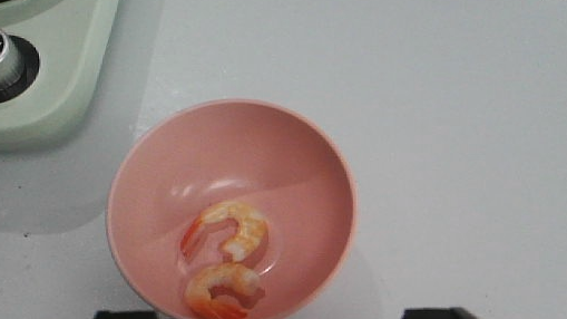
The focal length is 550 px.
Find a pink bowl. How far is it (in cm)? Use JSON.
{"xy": [253, 153], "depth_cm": 34.5}
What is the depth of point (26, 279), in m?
0.342
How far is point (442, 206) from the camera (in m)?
0.360
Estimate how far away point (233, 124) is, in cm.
33.2
